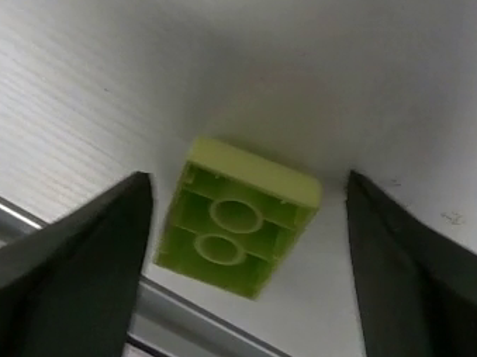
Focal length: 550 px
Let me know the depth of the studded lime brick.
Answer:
13.8 centimetres
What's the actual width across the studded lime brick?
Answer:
3.1 centimetres
